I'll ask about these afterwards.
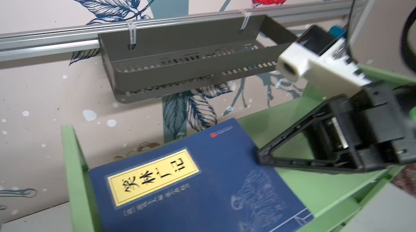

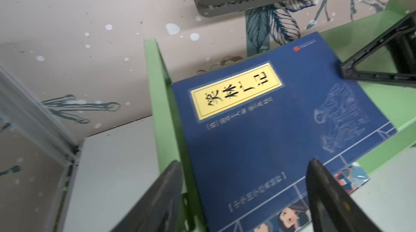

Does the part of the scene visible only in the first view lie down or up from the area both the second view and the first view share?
Up
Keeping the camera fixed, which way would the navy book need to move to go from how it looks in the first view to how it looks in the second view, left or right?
Right
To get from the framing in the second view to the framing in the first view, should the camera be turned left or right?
Right
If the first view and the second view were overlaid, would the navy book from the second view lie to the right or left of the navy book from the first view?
Right
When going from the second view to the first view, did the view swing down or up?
Up
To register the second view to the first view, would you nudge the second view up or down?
Down
